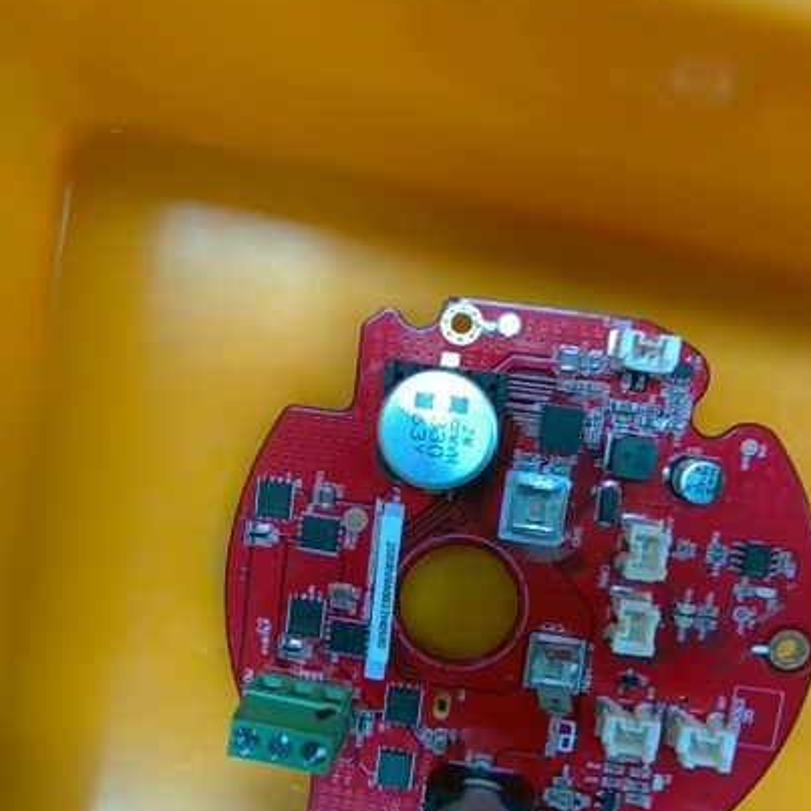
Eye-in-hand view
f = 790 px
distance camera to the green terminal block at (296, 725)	113 millimeters
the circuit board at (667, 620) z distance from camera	119 millimeters
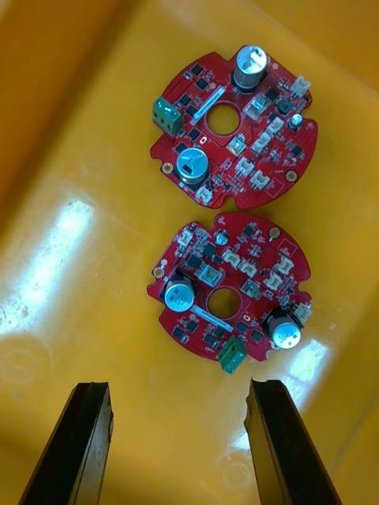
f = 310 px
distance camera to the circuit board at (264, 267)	176 millimeters
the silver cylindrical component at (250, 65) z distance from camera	158 millimeters
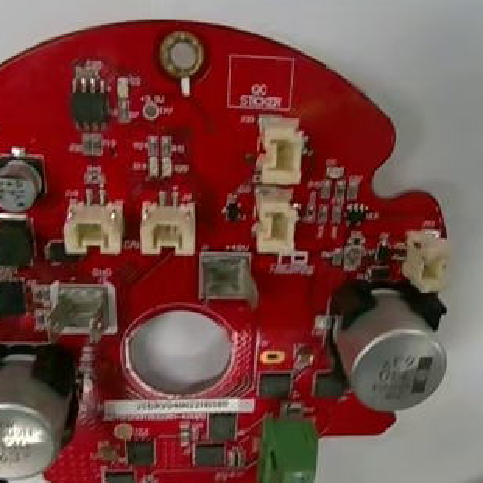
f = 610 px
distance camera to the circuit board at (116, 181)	93 millimeters
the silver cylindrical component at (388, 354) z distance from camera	96 millimeters
